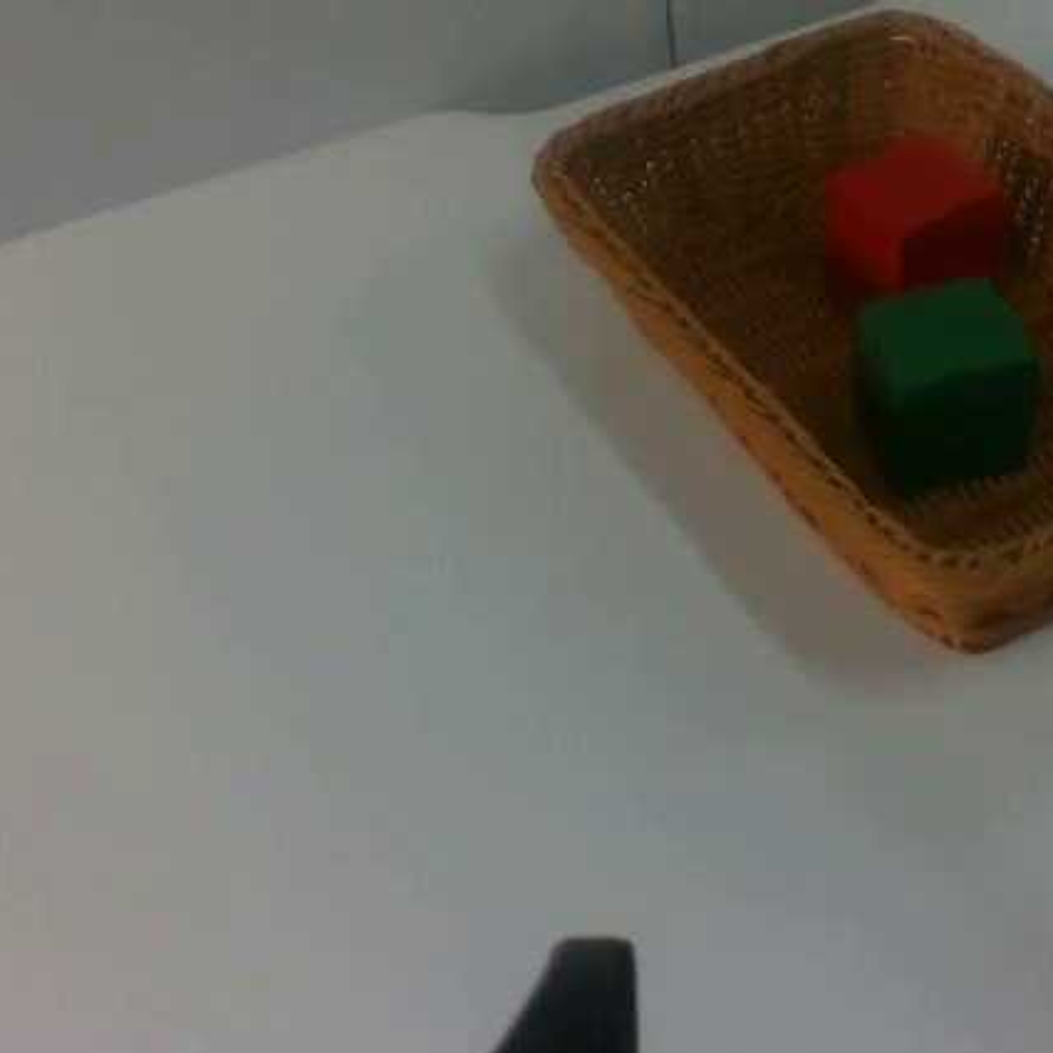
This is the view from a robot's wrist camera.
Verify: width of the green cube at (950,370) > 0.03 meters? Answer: Yes.
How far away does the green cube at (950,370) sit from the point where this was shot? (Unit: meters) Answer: Approx. 0.498 meters.
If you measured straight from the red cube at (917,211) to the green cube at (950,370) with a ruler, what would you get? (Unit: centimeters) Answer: Approx. 9.0 centimeters.
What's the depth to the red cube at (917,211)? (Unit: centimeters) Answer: Approx. 55.7 centimeters.
